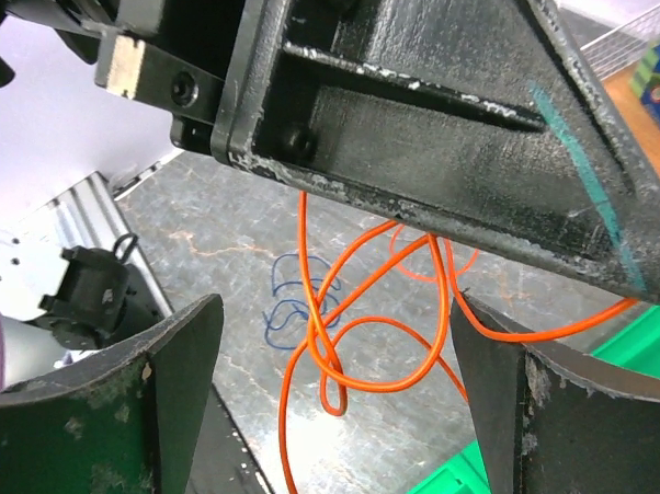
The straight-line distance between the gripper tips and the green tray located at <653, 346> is 35 centimetres.
